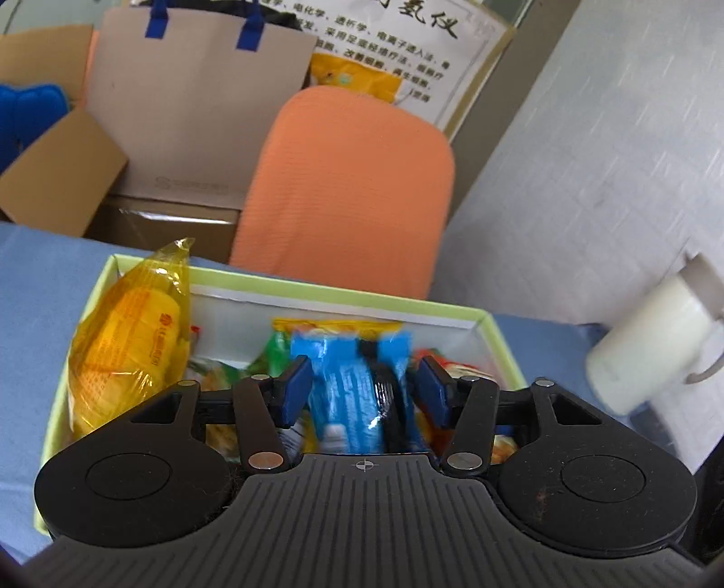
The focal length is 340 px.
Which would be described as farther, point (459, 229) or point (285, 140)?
point (459, 229)

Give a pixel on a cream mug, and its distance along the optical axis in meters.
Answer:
(656, 348), 0.334 meters

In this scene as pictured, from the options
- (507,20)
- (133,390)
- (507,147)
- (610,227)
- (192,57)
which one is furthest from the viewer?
(507,147)

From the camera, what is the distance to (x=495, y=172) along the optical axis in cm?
90.2

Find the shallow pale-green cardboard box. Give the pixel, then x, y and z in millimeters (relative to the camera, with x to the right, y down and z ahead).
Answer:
(335,296), at (-22, 8, 221)

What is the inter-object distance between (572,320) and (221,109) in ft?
2.631

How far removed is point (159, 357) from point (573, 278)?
2.395 feet

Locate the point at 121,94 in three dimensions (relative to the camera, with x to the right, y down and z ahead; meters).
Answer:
(-0.448, -0.344, 0.414)

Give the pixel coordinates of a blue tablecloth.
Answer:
(41,280)

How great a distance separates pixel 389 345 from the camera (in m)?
0.160

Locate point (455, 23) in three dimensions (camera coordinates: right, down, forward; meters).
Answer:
(0.216, -0.653, 0.639)

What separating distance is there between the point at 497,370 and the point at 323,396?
15.6 cm

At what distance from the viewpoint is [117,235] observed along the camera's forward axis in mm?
552

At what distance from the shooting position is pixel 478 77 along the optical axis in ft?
2.509

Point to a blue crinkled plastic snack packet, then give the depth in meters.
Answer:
(348, 384), 0.144 meters

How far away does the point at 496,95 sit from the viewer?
80.0 centimetres

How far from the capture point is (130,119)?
451 mm

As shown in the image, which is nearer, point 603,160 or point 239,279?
point 239,279

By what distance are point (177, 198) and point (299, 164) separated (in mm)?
286

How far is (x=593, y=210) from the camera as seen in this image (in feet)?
1.939

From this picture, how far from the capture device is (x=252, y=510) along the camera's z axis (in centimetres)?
4.5
